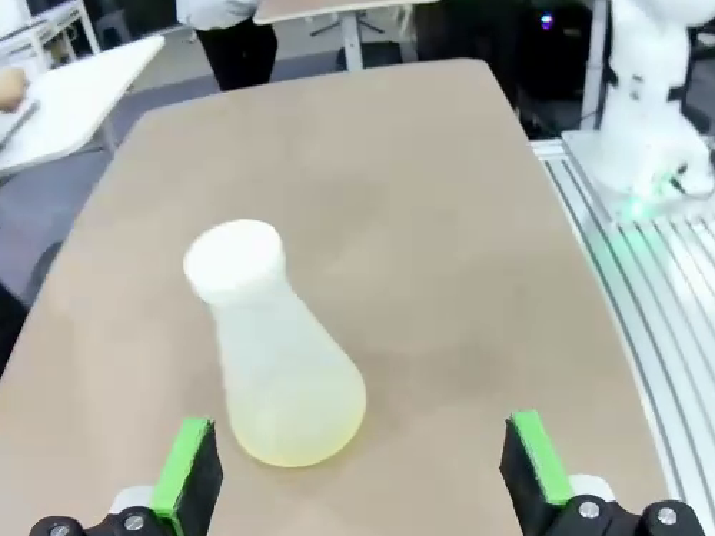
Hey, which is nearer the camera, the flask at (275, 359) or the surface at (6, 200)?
The flask at (275, 359)

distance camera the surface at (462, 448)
Roughly 34.2 centimetres

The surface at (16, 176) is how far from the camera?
Roughly 283.8 centimetres

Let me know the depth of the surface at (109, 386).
Roughly 42.3 centimetres

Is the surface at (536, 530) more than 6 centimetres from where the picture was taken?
Yes

